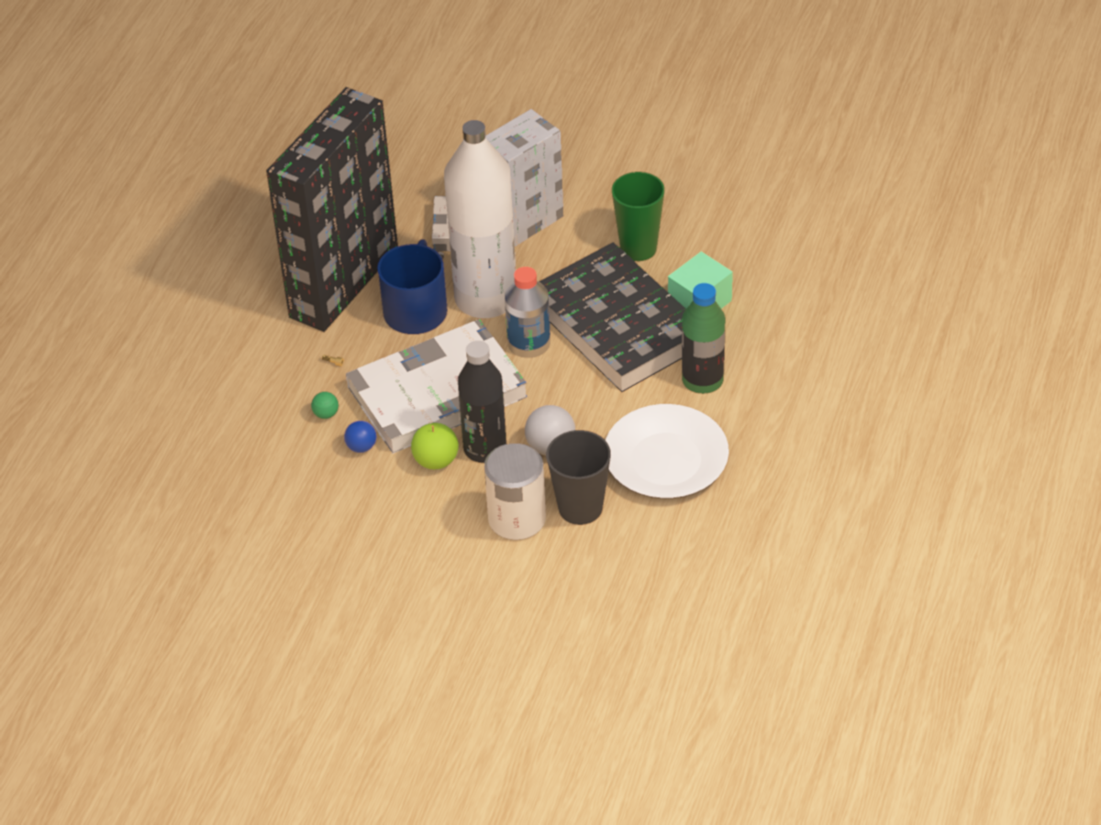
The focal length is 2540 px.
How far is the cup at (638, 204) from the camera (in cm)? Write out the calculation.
Real span ≈ 12.5 cm
Edge pixels: (638, 171), (638, 260)
Span in the image = 260 - 171 = 89 px
Distance from the camera = focal length * real span / span in the image = 2540 * 12.5 / 89 = 356.7 cm
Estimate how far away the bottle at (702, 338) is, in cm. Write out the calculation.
Real span ≈ 5.5 cm
Edge pixels: (682, 338), (724, 338)
Span in the image = 724 - 682 = 42 px
Distance from the camera = focal length * real span / span in the image = 2540 * 5.5 / 42 = 332.6 cm
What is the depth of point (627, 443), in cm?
334.0
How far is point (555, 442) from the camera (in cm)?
322.1
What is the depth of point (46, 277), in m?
3.599
